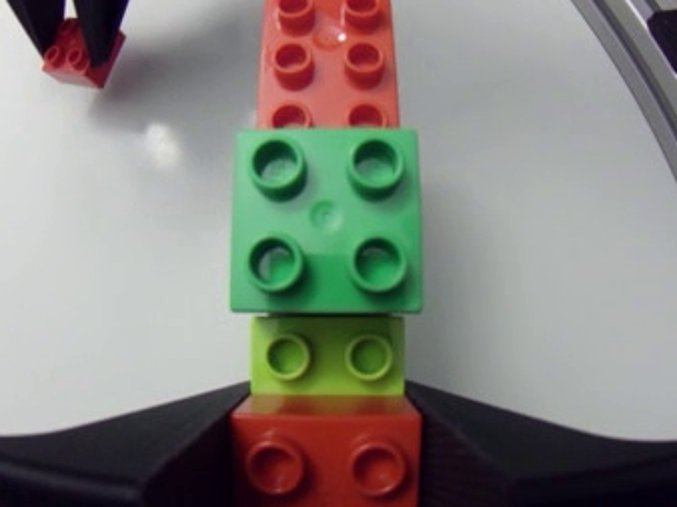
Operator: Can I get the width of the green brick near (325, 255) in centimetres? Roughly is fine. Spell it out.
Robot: Three centimetres
